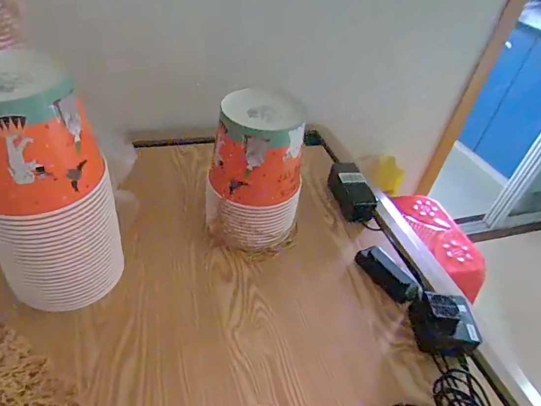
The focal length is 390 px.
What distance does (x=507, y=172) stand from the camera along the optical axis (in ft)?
7.640

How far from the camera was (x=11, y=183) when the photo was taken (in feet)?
1.263

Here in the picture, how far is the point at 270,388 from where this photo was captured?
0.507m

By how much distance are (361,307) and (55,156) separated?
0.483 metres

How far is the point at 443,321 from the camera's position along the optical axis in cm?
57.3

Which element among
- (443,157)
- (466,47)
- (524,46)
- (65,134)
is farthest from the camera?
(524,46)

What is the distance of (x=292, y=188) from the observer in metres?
0.641

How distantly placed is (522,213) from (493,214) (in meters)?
0.183

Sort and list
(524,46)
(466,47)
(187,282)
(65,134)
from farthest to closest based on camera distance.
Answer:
(524,46) → (466,47) → (187,282) → (65,134)

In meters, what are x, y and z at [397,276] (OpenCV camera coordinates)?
(0.206, 0.120, 0.655)

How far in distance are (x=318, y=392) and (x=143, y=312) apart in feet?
0.879

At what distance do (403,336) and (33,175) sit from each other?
53.6 cm

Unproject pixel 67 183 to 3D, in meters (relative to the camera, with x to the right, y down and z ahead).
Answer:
(-0.230, -0.022, 0.421)

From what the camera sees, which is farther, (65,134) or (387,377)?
(387,377)

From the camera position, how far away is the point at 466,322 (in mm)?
571

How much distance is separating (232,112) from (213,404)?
396 mm

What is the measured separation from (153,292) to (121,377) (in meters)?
0.133

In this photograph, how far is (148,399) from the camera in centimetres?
47.1

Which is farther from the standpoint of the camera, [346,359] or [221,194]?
[221,194]

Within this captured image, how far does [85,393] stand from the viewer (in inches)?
18.10

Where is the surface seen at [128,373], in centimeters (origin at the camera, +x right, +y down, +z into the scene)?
(-18.4, 22.1, 49.0)

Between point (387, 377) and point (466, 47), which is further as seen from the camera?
point (466, 47)

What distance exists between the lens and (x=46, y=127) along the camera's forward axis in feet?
1.256
